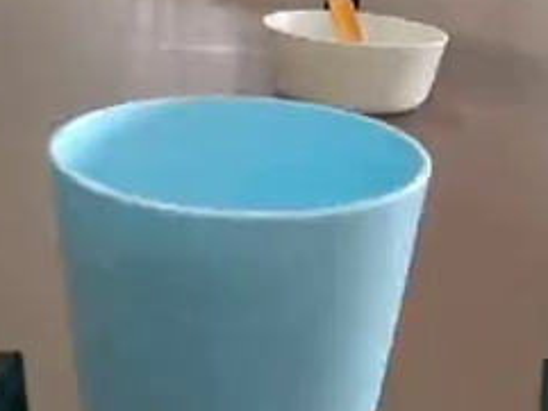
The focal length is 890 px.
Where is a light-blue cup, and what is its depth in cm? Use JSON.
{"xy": [237, 232], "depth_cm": 14.8}
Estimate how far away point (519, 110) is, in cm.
58.3
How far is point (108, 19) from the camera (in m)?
0.778
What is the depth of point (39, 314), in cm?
27.4
